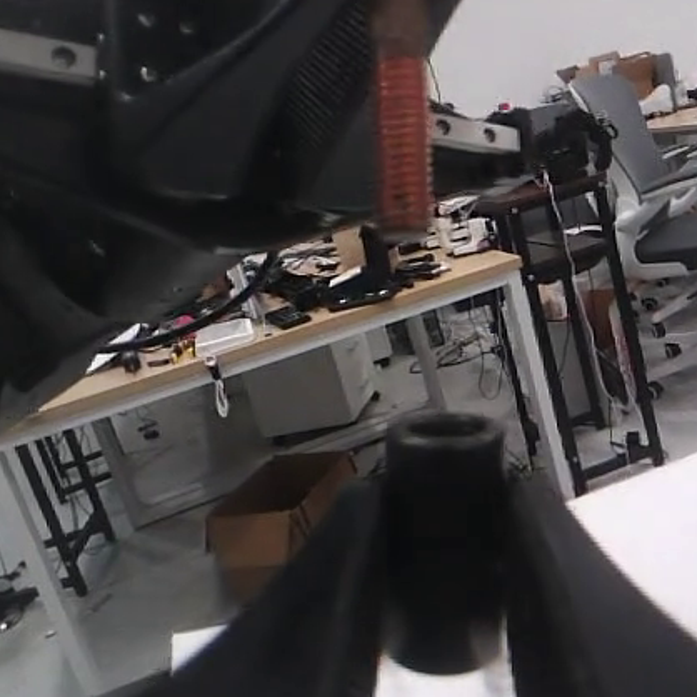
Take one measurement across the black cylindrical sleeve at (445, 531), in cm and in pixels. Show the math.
Actual size ≈ 3.5 cm
Edge pixels: (445, 412), (445, 676)
Size in pixels = 676 - 412 = 264 px
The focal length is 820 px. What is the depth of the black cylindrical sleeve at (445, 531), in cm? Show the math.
Distance = focal length · actual size / size in pixels = 820 · 3.5 / 264 = 10.9 cm
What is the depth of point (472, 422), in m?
0.116
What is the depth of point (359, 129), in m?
0.170
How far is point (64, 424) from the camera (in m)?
1.621
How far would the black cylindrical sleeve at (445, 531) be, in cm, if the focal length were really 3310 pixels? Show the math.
Distance = focal length · actual size / size in pixels = 3310 · 3.5 / 264 = 43.9 cm
